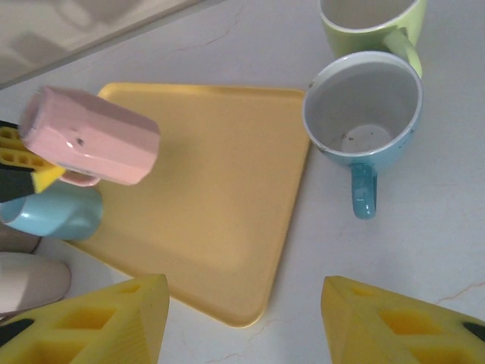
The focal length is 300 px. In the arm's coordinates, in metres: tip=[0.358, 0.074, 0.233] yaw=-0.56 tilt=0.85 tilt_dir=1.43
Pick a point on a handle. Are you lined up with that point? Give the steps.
Handle: pixel (364, 176)
Where the gripper would land if it went straight down: (340, 276)
Error right in the image ≈ 0.034 m
Error up in the image ≈ 0.070 m
Image right, in the arm's axes = (cos(yaw), sin(yaw)) = (cos(-0.56), sin(-0.56)) = (0.847, -0.531)
Image up, in the arm's axes = (-sin(yaw), cos(yaw)) = (0.531, 0.847)
Move = error right * image right + error up * image up = 0.034 * (0.847, -0.531) + 0.070 * (0.531, 0.847) = (0.066, 0.041) m
New position = tip + move = (0.358, 0.074) + (0.066, 0.041) = (0.424, 0.115) m
Distance to move = sqrt(0.066^2 + 0.041^2) = 0.078 m
Lined up (within 0.02 m)? 0.078 >= 0.02, so no
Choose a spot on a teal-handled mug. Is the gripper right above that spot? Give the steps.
Teal-handled mug: pixel (362, 104)
Where the gripper would land if it went straight down: (340, 276)
Error right in the image ≈ 0.039 m
Error up in the image ≈ 0.151 m
Image right, in the arm's axes = (cos(yaw), sin(yaw)) = (cos(-0.56), sin(-0.56)) = (0.847, -0.531)
Image up, in the arm's axes = (-sin(yaw), cos(yaw)) = (0.531, 0.847)
Move = error right * image right + error up * image up = 0.039 * (0.847, -0.531) + 0.151 * (0.531, 0.847) = (0.113, 0.107) m
New position = tip + move = (0.358, 0.074) + (0.113, 0.107) = (0.471, 0.181) m
Distance to move = sqrt(0.113^2 + 0.107^2) = 0.156 m
Lined up (within 0.02 m)? 0.156 >= 0.02, so no
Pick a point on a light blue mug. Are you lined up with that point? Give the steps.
Light blue mug: pixel (66, 212)
Where the gripper would land if it went straight down: (340, 276)
Error right in the image ≈ -0.335 m
Error up in the image ≈ 0.078 m
Image right, in the arm's axes = (cos(yaw), sin(yaw)) = (cos(-0.56), sin(-0.56)) = (0.847, -0.531)
Image up, in the arm's axes = (-sin(yaw), cos(yaw)) = (0.531, 0.847)
Move = error right * image right + error up * image up = -0.335 * (0.847, -0.531) + 0.078 * (0.531, 0.847) = (-0.242, 0.244) m
New position = tip + move = (0.358, 0.074) + (-0.242, 0.244) = (0.116, 0.318) m
Distance to move = sqrt((-0.242)^2 + 0.244^2) = 0.344 m
Lined up (within 0.02 m)? 0.344 >= 0.02, so no
